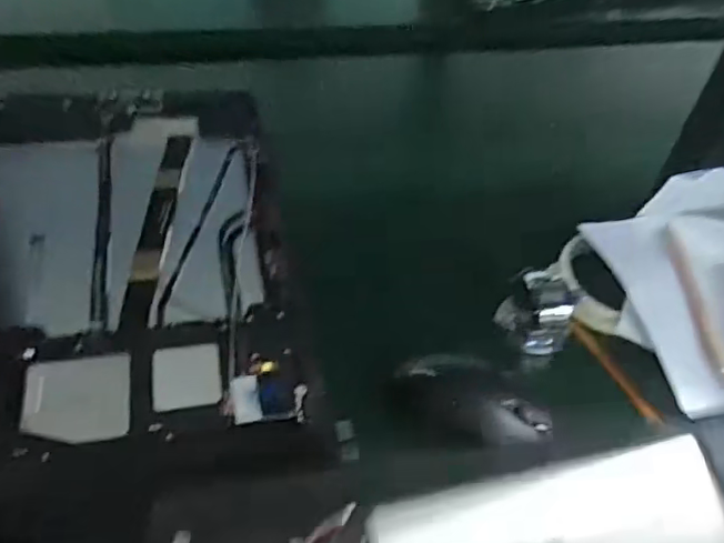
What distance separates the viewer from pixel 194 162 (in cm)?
38.1

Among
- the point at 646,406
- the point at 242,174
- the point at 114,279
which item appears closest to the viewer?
the point at 114,279

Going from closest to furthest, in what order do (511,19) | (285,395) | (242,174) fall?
(285,395) < (242,174) < (511,19)

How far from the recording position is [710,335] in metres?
0.48

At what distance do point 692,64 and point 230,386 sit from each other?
1.430 ft

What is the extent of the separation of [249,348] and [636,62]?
0.42m

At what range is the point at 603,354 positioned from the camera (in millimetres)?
474

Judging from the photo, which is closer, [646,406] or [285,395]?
[285,395]

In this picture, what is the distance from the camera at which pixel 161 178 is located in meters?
0.37

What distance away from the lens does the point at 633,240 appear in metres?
0.51

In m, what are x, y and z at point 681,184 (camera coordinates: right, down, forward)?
(0.255, -0.069, 0.508)

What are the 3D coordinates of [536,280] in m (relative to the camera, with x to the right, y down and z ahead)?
(0.124, 0.006, 0.457)

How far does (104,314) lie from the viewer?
307 mm

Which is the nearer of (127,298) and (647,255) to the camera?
(127,298)

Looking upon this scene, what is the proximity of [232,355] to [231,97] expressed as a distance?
0.19m

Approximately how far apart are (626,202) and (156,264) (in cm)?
41.7

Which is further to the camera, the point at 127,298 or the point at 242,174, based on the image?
the point at 242,174

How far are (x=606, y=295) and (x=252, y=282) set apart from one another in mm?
290

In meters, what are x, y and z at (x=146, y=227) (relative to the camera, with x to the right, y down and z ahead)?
(-0.113, -0.023, 0.347)

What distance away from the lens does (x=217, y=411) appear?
11.06 inches

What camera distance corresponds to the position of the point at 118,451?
26.7 centimetres

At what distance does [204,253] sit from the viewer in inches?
13.38

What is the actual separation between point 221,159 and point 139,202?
0.184ft
